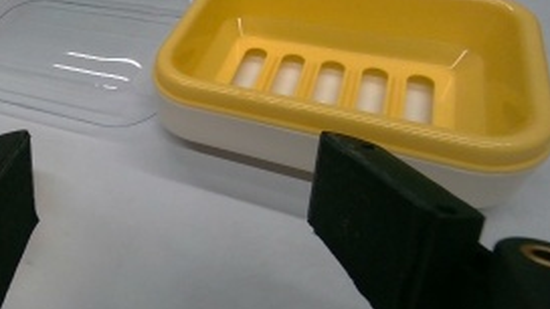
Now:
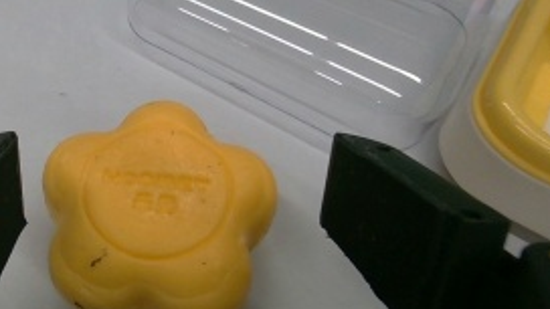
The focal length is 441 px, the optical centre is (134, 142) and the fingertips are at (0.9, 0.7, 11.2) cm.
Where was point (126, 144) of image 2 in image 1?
out of view
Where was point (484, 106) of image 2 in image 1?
[156, 71]
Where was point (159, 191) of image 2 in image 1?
out of view
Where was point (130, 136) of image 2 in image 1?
out of view
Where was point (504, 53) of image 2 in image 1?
[171, 34]
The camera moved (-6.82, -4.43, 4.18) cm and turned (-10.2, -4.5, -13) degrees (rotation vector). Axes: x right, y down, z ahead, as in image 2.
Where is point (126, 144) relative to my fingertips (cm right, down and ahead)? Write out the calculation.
Same point in image 1: out of view, so can't triangulate
Depth by eye ~ 11.9 cm
Right of the camera = (x - centre x) * depth / focal length = (126 - 134) * 11.9 / 441 = -0.2 cm
Down from the camera = (y - centre y) * depth / focal length = (144 - 142) * 11.9 / 441 = 0.1 cm
From the fingertips = (right, down, depth) - fingertips = (-0.2, 0.1, 11.9) - (0.9, 0.7, 11.2) = (-1.1, -0.6, 0.7) cm
Between the fingers? maybe
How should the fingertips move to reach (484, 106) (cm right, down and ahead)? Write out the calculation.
Same point in image 1: (156, 71)
Lens distortion: small
Without the rotation = (156, 71) rotated by (10.2, 4.5, 13) degrees = (218, -2)
Shift in x = 218 - 484 = -266 px
Pixels from centre = 218 - 134 = 84 px
Depth = (focal length * move right - pixels from centre * move ahead) / shift = (441 * (-6.82) - 84 * 4.18) / (-266) = (-3007.62 - 351.12) / (-266) = -3358.74 / (-266) = 12.6 cm
Right of the camera = (x - centre x) * depth / focal length = (484 - 134) * 12.6 / 441 = 10.0 cm
Down from the camera = (y - centre y) * depth / focal length = (106 - 142) * 12.6 / 441 = -1.0 cm
From the fingertips = (right, down, depth) - fingertips = (10.0, -1.0, 12.6) - (0.9, 0.7, 11.2) = (9.1, -1.7, 1.4) cm
Between the fingers? no
